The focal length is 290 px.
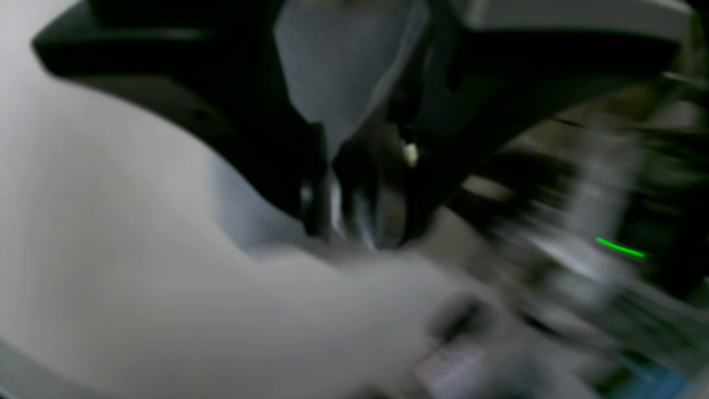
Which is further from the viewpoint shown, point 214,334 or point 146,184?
point 214,334

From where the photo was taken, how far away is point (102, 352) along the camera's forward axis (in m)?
0.277

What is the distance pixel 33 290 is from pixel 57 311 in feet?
0.087

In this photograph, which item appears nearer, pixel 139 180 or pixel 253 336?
pixel 139 180

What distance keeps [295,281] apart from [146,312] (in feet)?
0.434

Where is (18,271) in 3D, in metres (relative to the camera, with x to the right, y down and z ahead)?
(-0.258, 0.055, 0.222)

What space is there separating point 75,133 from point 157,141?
4.7 centimetres

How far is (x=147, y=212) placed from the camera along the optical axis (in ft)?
0.765

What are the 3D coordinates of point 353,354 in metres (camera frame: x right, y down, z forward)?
(-0.002, 0.204, 0.392)

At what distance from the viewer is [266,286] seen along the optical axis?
30.0 centimetres

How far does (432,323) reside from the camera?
1.337 ft

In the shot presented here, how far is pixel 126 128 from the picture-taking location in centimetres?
20.6

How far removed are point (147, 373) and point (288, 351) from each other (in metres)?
0.140

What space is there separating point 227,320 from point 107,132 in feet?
0.655

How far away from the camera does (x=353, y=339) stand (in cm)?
37.8

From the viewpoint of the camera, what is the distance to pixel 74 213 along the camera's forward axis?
0.218 metres

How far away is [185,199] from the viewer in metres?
0.237

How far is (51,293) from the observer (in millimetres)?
238

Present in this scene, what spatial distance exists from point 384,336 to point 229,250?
0.776 ft

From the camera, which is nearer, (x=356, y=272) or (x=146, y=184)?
(x=146, y=184)

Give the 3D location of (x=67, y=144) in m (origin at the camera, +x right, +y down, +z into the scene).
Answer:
(-0.191, -0.037, 0.199)
